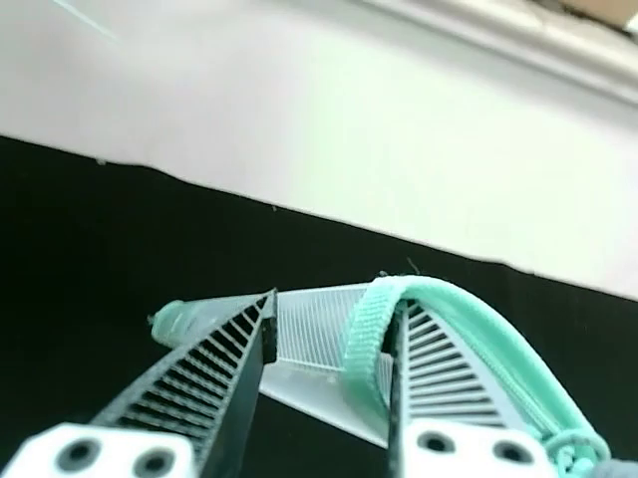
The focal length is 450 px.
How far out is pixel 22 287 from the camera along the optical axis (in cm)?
34.0

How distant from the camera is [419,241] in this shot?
502mm

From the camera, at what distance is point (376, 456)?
0.356 meters

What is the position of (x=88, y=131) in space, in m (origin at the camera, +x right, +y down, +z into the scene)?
(-0.210, -0.097, 0.434)

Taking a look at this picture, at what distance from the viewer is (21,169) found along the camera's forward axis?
39.3 centimetres

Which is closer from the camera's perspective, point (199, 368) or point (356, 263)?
point (199, 368)

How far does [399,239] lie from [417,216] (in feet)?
0.122

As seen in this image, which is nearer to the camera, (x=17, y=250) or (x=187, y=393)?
(x=187, y=393)

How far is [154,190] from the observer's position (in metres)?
0.422

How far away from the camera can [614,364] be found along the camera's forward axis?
49.0 centimetres

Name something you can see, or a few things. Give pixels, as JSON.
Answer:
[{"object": "translucent pouch", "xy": [308, 335]}]

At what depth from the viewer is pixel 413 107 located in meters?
0.439

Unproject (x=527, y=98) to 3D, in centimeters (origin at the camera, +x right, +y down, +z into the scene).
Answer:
(21.0, -13.0, 43.6)

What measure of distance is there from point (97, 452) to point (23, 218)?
35.8cm

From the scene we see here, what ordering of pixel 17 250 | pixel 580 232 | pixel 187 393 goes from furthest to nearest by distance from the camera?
1. pixel 580 232
2. pixel 17 250
3. pixel 187 393

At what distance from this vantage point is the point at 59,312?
0.338 meters

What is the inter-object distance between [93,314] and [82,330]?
0.014m

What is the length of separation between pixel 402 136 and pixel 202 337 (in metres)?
0.385
